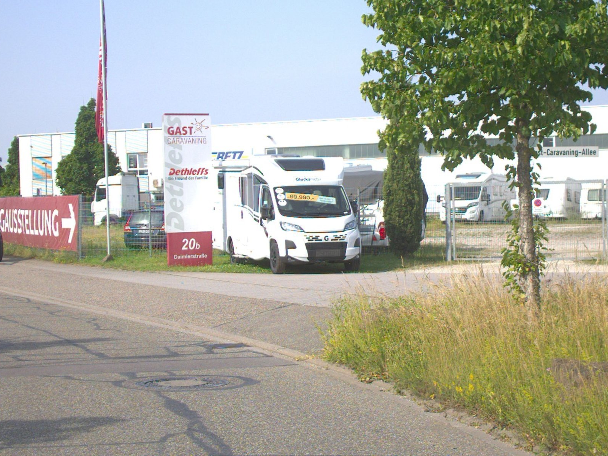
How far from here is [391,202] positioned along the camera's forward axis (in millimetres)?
36979

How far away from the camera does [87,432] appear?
9.22 meters

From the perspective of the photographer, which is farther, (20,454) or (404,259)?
(404,259)

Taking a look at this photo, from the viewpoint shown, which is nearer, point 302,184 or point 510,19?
point 510,19

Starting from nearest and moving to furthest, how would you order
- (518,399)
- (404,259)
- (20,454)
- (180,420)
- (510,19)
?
(20,454) < (518,399) < (180,420) < (510,19) < (404,259)

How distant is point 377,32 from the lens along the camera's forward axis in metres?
11.8

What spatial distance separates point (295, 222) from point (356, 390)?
60.8ft

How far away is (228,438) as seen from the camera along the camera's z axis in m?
9.00

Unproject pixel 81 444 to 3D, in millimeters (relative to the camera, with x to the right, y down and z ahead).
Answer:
(-1489, 1443, 8724)

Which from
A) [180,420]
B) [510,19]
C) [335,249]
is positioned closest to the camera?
[180,420]

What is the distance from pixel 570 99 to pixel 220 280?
55.9 feet

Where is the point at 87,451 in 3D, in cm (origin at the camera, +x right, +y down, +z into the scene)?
(-141, 145, 848)

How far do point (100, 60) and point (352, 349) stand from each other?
2687 cm

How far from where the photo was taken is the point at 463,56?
11.0 metres

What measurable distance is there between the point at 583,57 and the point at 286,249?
785 inches

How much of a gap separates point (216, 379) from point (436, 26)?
390 centimetres

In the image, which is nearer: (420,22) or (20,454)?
(20,454)

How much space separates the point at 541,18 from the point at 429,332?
3049 millimetres

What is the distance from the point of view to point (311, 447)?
8689 mm

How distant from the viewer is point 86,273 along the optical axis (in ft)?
109

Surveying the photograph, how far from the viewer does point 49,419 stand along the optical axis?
989cm

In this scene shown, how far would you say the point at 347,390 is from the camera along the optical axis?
1149 cm

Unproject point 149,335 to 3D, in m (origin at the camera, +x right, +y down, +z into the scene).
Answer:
(-2.07, 1.43, 17.43)
